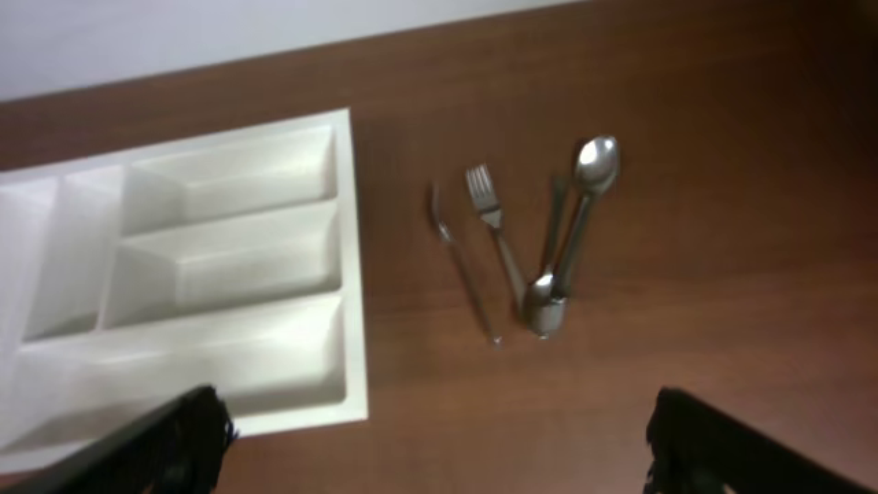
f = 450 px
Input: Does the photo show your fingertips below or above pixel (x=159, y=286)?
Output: below
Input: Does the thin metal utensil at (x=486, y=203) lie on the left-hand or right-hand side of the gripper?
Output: right
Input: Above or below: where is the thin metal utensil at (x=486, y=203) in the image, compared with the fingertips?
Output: above
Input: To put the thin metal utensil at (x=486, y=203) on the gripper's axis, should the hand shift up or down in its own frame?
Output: down
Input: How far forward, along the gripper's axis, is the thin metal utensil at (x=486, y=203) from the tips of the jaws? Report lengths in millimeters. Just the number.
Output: 404
